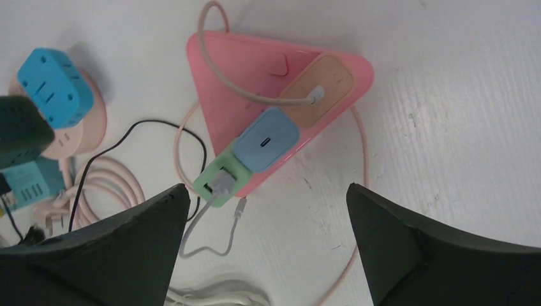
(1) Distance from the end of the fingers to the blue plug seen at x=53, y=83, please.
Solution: About 23.2 centimeters from the blue plug seen at x=53, y=83.
